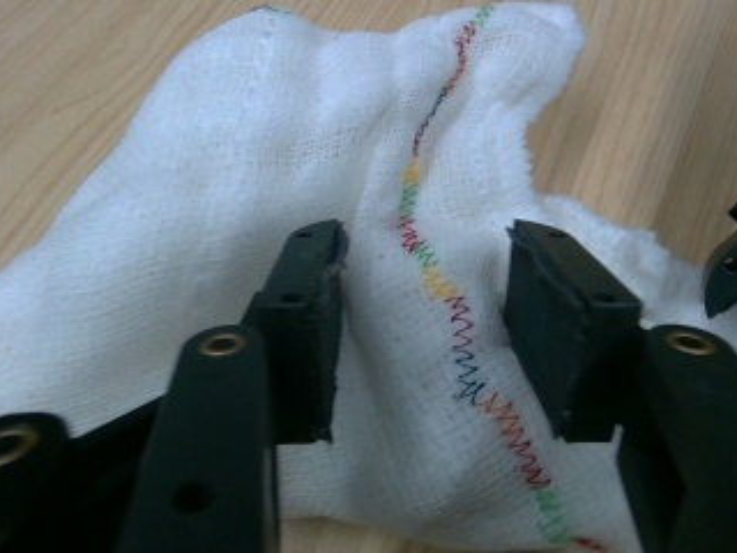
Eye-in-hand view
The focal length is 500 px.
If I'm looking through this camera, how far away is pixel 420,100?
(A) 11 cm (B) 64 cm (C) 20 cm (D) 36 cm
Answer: A
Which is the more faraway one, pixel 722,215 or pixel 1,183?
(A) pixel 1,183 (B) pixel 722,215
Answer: A
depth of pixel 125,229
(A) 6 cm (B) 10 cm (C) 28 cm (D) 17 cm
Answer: B
